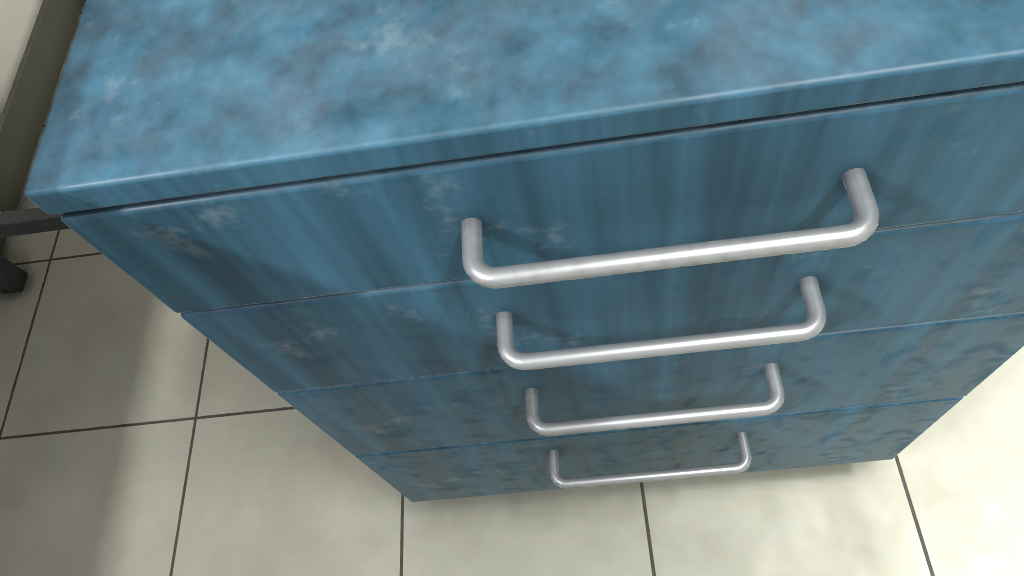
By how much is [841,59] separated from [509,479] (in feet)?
1.994

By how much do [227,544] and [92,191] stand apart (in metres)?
0.754

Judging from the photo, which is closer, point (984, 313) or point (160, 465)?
point (984, 313)

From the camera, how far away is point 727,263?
0.407 m

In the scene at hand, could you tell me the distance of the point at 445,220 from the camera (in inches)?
13.96

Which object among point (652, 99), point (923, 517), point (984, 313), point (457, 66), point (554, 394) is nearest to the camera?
point (652, 99)

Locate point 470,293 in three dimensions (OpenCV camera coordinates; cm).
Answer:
(-2.4, 0.3, 42.1)

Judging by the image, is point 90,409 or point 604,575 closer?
point 604,575

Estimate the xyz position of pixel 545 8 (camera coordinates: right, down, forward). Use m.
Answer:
(0.015, -0.124, 0.326)

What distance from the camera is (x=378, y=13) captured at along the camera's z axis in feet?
1.118

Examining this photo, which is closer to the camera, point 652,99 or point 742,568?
point 652,99

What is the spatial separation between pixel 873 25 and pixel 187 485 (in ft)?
3.233

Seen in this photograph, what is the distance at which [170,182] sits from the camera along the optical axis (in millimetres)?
318

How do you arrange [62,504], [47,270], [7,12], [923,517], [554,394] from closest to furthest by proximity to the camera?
1. [554,394]
2. [923,517]
3. [62,504]
4. [47,270]
5. [7,12]

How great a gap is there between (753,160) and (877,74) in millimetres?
60

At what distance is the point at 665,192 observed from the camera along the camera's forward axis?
34.4 centimetres

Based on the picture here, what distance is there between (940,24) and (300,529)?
2.923 ft

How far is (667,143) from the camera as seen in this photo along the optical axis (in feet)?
1.026

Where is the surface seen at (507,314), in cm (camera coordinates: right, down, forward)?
(-0.3, 1.6, 44.3)

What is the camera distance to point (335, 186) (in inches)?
12.86

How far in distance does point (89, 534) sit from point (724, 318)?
922mm

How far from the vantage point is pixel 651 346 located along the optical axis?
41.9cm

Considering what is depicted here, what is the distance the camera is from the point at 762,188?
0.345 meters
